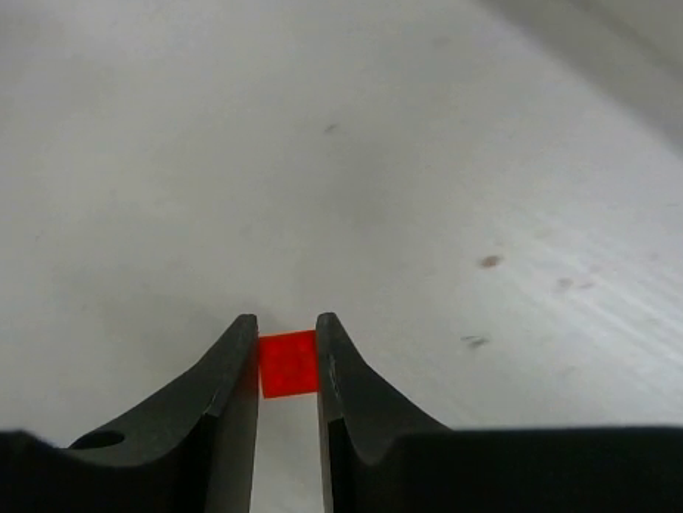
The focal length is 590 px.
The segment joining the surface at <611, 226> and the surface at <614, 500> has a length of 18 centimeters.
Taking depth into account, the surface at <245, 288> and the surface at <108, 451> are 14 centimeters apart.
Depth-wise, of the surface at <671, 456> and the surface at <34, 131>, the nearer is the surface at <671, 456>.
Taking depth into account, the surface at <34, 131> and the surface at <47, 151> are 1 centimeter apart.
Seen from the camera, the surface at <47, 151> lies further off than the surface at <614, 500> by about 18 centimeters.
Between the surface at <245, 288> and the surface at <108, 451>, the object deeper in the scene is the surface at <245, 288>.
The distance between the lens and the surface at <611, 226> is 20 centimeters.
